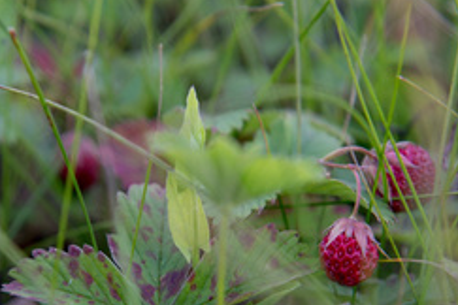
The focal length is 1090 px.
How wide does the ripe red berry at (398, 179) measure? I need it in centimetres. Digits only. 1.2
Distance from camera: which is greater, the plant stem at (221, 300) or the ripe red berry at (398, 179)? ripe red berry
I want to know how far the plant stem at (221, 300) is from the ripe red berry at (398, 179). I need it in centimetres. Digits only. 6.2
